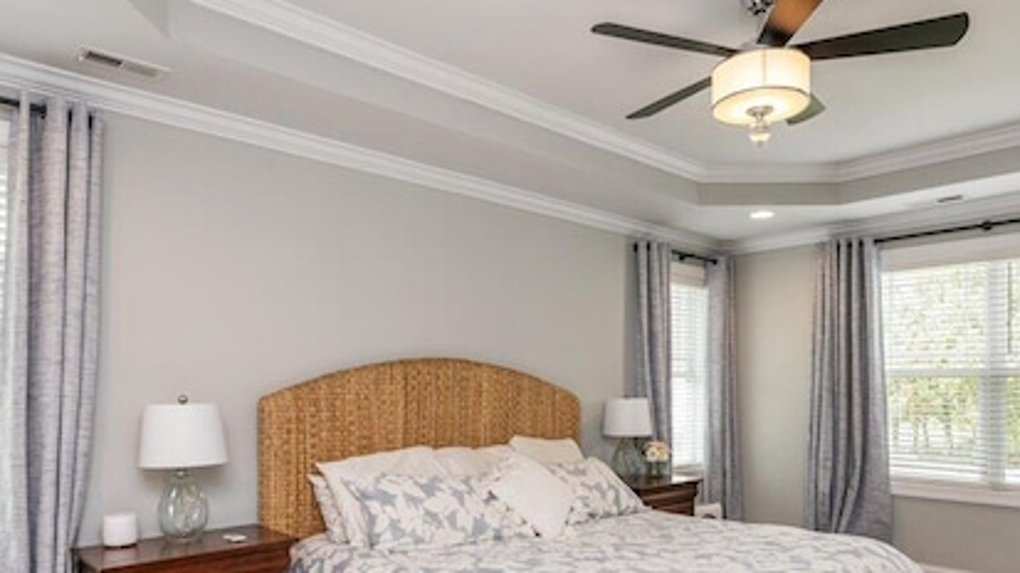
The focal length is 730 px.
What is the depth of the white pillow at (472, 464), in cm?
377.7
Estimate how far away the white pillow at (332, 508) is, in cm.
326.0
